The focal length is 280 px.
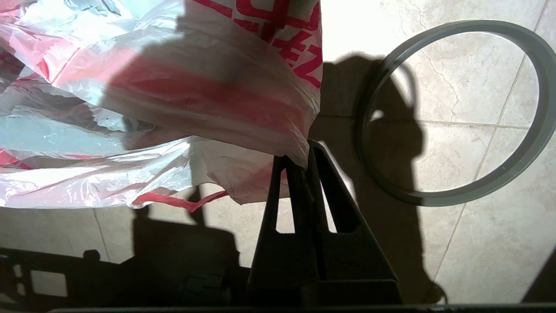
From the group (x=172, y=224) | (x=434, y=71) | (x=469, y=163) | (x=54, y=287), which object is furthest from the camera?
(x=54, y=287)

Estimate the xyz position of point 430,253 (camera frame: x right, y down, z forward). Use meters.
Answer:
(0.264, 0.165, 0.485)

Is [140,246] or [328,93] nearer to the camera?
[328,93]

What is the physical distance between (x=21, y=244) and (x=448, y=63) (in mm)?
765

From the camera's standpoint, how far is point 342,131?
39.6 cm

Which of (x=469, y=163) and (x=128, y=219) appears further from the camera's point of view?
(x=128, y=219)

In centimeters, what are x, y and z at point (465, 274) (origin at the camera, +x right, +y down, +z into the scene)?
(33.7, 20.9, 50.2)

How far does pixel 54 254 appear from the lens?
1.737ft

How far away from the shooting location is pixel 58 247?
520 mm

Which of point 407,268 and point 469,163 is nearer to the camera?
point 469,163

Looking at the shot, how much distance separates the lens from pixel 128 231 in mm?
495

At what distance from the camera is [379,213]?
0.453 metres

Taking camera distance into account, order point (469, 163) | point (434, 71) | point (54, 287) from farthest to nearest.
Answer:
point (54, 287)
point (469, 163)
point (434, 71)

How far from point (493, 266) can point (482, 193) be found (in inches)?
7.15

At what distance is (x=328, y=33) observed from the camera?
34.1 centimetres

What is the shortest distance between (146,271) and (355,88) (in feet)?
1.640

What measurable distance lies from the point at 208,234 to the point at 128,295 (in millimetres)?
248

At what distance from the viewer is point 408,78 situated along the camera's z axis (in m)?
0.358

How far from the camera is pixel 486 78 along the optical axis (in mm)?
357

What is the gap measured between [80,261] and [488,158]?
72.5cm

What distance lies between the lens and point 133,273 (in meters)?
0.541

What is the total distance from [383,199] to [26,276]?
700 mm

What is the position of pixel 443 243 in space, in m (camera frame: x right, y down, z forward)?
(0.281, 0.145, 0.474)
